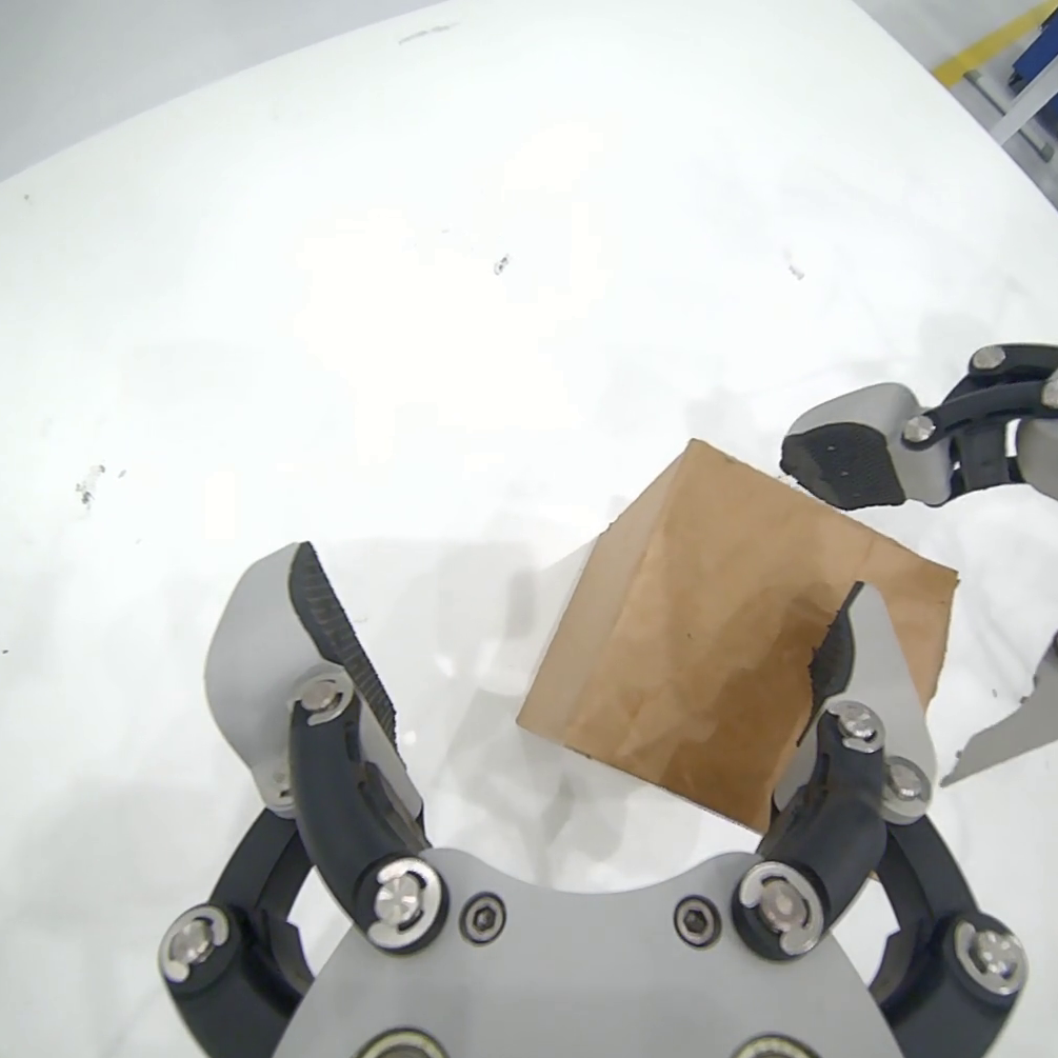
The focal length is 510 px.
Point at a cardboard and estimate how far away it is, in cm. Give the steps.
Position in the image: (701, 607)
Edges: (684, 795), (817, 501)
Size in the image = sqrt((817 - 684)**2 + (795 - 501)**2) = 323 px
Physical size ~ 7.9 cm
Distance from the camera = focal length * physical size / size in the image = 510 * 7.9 / 323 = 12.5 cm
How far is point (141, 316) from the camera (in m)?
0.171
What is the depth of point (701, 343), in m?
0.236
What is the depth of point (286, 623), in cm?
8.8
